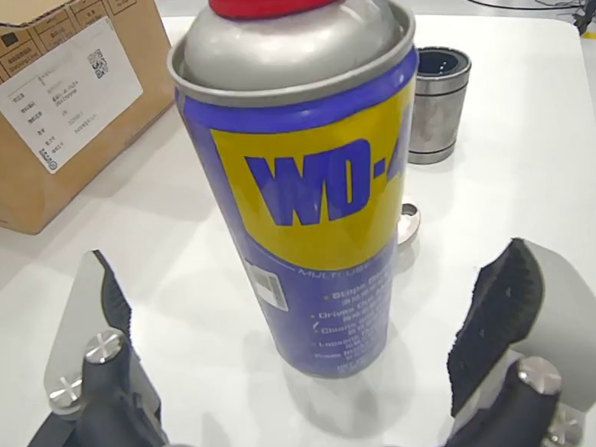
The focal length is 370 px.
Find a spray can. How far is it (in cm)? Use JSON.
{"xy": [294, 75], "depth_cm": 7.5}
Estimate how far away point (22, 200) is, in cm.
27.7
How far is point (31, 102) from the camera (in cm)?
26.7
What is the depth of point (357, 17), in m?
0.079
